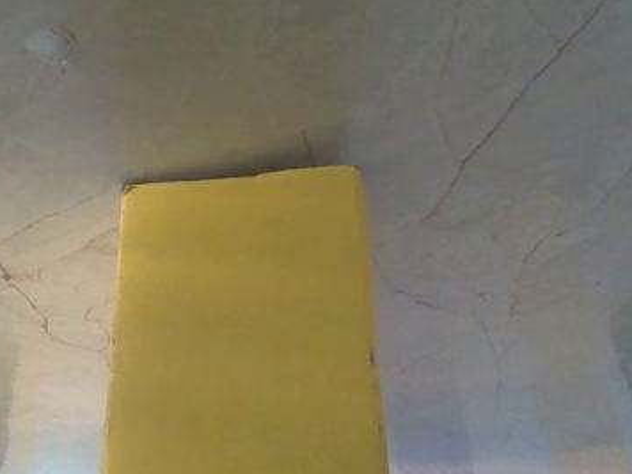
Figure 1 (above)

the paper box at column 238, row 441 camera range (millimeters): 73
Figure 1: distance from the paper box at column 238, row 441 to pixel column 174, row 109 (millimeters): 37
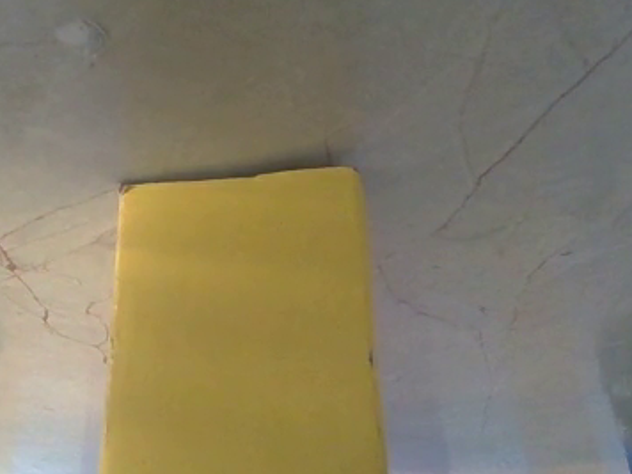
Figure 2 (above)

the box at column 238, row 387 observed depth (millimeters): 76
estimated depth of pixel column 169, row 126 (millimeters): 80
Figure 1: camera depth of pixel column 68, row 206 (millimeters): 92
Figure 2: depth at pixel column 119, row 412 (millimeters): 75
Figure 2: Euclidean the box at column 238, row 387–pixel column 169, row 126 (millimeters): 31
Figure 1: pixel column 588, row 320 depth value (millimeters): 164
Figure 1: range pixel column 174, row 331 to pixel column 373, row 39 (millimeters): 38
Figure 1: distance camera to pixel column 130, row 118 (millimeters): 78
